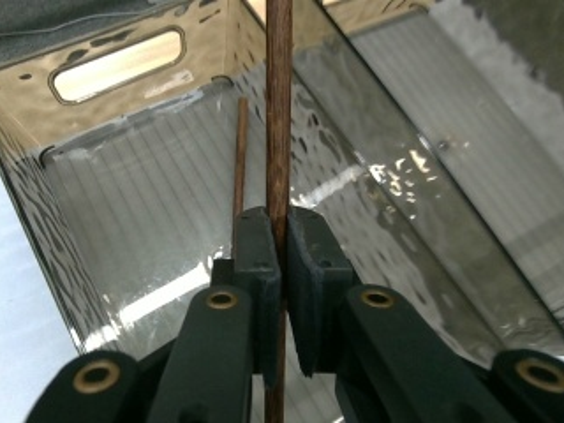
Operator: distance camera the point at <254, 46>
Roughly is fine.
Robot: 0.23 metres.
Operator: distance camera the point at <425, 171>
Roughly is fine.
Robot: 0.21 metres.
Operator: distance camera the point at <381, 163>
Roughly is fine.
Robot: 0.24 metres.
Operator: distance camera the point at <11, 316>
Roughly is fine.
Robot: 0.21 metres.
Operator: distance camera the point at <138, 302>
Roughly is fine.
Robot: 0.22 metres.
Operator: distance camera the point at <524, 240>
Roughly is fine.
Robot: 0.28 metres.
